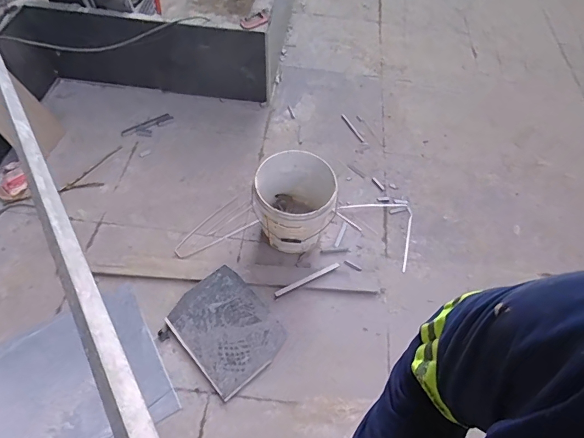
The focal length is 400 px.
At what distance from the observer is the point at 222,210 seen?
181.5 cm

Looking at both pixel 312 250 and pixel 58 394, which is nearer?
pixel 58 394

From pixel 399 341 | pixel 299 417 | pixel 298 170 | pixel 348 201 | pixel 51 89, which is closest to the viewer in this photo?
pixel 299 417

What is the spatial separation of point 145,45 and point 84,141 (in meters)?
0.59

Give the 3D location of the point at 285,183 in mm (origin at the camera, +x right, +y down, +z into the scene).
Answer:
(-26, -154, 1772)

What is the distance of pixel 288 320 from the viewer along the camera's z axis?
1.54 metres

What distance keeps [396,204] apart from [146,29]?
1.52m

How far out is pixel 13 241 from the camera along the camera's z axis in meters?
1.72

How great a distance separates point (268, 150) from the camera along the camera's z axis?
209.2 centimetres

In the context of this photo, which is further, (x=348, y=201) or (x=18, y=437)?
(x=348, y=201)

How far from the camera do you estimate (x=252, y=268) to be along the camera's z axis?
167.3 cm

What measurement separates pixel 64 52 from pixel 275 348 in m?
1.87

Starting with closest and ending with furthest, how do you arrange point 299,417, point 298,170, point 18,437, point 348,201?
1. point 18,437
2. point 299,417
3. point 298,170
4. point 348,201

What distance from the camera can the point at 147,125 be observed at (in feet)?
7.14

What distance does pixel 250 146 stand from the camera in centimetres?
207.6

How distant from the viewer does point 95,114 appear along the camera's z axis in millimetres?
2187

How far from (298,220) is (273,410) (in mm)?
655

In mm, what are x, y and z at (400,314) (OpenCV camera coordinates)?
(436, 383, 1605)

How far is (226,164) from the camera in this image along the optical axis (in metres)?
1.95

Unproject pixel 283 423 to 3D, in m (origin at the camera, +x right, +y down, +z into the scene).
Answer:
(-0.027, 0.685, 1.357)

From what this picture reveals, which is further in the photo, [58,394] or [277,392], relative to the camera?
[277,392]

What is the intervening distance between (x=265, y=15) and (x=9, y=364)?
191.0 cm

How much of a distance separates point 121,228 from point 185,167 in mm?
411
